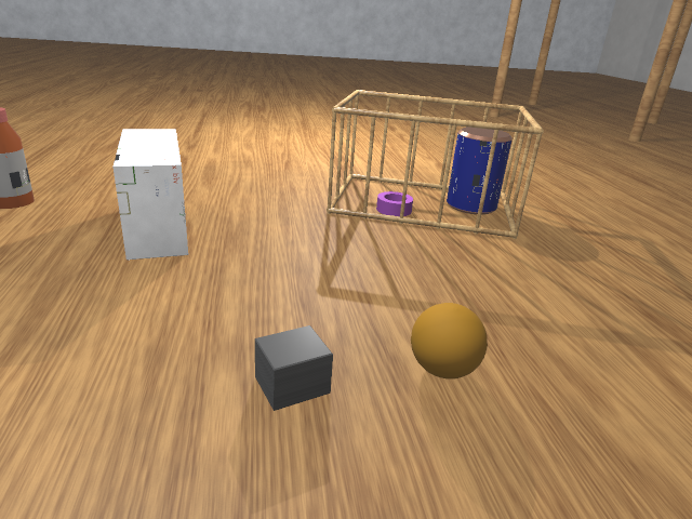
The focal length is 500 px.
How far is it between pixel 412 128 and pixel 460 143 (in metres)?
0.11

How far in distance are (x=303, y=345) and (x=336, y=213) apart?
1.132ft

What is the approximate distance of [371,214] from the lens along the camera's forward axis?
2.159 ft

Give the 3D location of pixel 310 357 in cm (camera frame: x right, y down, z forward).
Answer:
(-2.4, 6.6, 33.3)

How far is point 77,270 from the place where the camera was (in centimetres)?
48.7

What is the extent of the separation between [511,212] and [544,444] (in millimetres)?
411

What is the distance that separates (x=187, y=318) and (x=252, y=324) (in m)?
0.06

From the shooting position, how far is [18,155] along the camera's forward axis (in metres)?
0.60

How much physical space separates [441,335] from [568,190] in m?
0.61

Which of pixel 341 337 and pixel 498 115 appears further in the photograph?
pixel 498 115

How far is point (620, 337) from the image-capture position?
446mm

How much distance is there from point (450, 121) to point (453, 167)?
0.416ft

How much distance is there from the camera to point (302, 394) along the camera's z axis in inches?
13.42

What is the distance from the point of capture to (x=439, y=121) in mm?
590

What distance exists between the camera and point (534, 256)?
0.59 metres

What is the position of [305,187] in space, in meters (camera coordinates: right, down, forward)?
(-0.062, -0.111, 0.763)

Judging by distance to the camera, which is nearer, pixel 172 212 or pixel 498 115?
pixel 172 212

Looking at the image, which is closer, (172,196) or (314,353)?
(314,353)

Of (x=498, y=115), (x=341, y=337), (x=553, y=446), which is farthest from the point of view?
(x=498, y=115)

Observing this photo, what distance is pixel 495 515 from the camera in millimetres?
276

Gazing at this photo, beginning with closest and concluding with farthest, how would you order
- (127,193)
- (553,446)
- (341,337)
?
1. (553,446)
2. (341,337)
3. (127,193)

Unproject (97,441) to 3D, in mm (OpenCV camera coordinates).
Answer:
(-152, 111, 303)

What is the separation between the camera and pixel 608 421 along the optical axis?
350 mm
